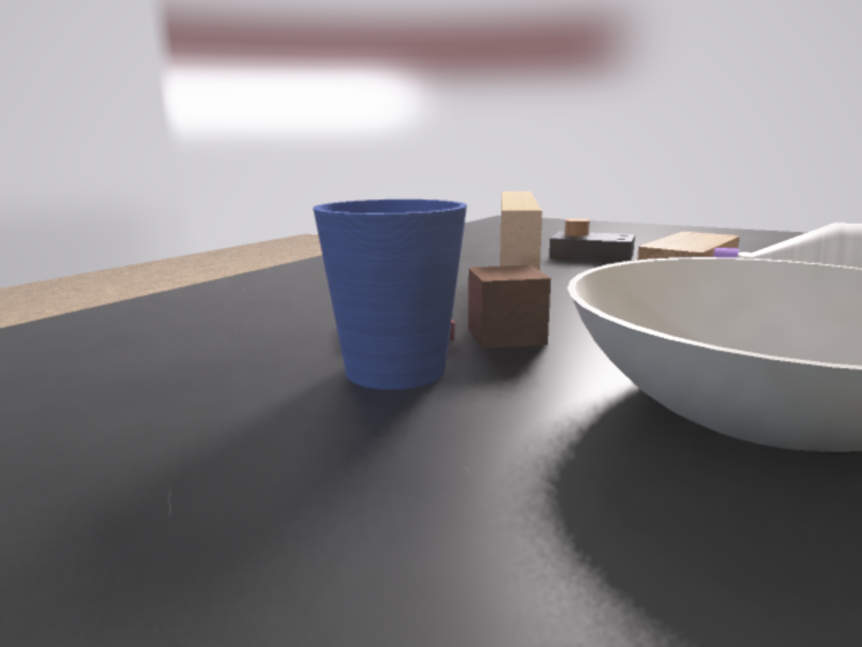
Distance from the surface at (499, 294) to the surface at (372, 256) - 3.8 in
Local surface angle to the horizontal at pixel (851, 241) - 37 deg
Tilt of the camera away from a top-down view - 73 deg
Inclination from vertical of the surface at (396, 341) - 7 deg
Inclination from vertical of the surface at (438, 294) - 8 deg
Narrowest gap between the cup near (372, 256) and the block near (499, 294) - 1.0 in
